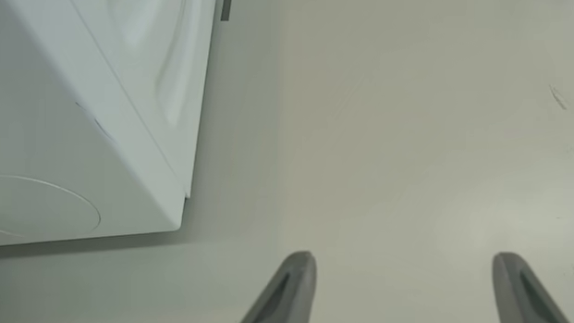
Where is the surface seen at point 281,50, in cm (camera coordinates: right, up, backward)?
(-0.6, 15.0, -68.7)

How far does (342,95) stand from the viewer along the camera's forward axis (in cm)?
61.0

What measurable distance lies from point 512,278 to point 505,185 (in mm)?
433

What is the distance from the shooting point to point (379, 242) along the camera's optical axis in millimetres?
457

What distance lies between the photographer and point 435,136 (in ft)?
1.78

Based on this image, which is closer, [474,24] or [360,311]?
[360,311]

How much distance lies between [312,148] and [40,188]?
27.2cm

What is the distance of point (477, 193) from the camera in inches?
18.86

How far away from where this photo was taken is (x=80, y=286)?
0.47 metres

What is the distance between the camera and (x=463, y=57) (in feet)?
2.07

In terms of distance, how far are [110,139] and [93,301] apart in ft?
0.61

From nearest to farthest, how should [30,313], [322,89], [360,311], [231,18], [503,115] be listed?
[360,311]
[30,313]
[503,115]
[322,89]
[231,18]

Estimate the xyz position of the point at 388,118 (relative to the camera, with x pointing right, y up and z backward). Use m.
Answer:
(0.124, 0.055, -0.575)

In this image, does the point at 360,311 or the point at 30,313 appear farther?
the point at 30,313

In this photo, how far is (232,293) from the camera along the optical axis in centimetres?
44.4

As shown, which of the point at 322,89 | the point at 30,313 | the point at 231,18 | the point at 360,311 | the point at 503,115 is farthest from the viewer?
the point at 231,18

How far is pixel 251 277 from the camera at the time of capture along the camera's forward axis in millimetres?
453

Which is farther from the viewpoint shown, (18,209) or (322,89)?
(322,89)

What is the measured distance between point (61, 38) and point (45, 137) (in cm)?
7.6

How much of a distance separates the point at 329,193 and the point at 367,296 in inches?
5.20

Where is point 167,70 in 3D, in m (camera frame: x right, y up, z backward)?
(-0.114, 0.084, -0.504)

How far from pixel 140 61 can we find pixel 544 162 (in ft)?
1.40

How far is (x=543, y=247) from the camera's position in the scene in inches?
16.64
